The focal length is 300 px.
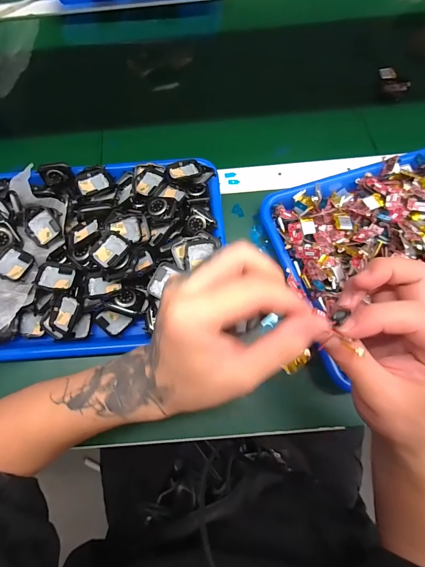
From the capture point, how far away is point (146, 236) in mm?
347

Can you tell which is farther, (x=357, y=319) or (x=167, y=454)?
(x=167, y=454)

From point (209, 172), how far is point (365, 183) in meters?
0.200

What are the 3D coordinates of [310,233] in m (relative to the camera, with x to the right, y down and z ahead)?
(0.116, -0.066, 0.378)

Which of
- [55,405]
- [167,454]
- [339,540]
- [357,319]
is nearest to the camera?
[357,319]

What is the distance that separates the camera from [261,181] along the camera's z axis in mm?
427

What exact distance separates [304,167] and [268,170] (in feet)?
0.168

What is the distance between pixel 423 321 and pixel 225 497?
33.1 cm

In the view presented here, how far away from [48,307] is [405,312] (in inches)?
13.53

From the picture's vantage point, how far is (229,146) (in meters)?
0.625

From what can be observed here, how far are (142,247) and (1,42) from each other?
0.662 metres

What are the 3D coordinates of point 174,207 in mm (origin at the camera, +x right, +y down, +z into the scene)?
(-49, -96, 356)

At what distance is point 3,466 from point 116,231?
0.240 m

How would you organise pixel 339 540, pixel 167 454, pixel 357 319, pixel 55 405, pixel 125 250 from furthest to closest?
pixel 167 454, pixel 339 540, pixel 125 250, pixel 55 405, pixel 357 319

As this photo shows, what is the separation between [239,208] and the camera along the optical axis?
0.416 meters

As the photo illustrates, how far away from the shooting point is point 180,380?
186 millimetres

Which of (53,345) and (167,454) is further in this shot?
(167,454)

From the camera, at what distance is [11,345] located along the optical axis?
34.3 centimetres

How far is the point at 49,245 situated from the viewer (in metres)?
0.351

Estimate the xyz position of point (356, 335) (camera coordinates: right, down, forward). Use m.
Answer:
(0.085, 0.029, 0.196)

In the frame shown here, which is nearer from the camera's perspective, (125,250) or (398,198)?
(125,250)

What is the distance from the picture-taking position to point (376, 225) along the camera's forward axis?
381 millimetres

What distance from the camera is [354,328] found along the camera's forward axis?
0.643 feet
